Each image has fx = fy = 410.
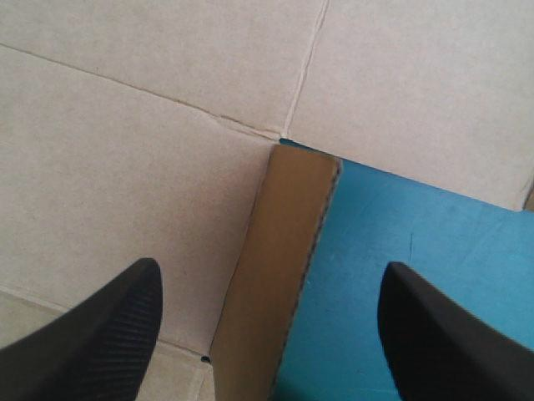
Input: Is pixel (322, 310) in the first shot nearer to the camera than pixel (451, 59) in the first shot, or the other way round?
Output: Pixel (451, 59) in the first shot.
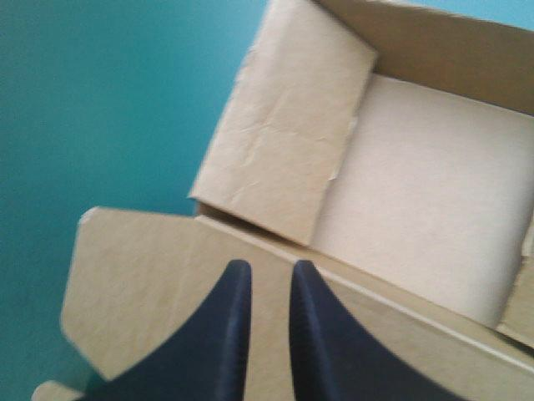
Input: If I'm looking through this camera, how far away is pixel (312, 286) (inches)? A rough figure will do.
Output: Approx. 4 inches.
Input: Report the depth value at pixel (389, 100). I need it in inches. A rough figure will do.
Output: Approx. 14 inches.
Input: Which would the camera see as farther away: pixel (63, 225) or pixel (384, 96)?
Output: Pixel (63, 225).
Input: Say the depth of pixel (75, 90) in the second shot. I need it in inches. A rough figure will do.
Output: Approx. 18 inches.
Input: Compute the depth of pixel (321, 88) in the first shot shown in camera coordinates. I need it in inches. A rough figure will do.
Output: Approx. 7 inches.
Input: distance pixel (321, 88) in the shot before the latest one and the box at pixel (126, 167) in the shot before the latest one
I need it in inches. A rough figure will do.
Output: Approx. 4 inches.
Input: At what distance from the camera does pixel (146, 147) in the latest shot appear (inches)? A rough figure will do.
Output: Approx. 17 inches.
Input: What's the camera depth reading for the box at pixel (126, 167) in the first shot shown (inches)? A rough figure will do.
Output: Approx. 7 inches.
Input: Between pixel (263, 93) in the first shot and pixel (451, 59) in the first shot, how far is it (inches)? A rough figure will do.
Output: Approx. 3 inches.
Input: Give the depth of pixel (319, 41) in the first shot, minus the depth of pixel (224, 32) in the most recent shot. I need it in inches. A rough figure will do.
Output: -11 inches.
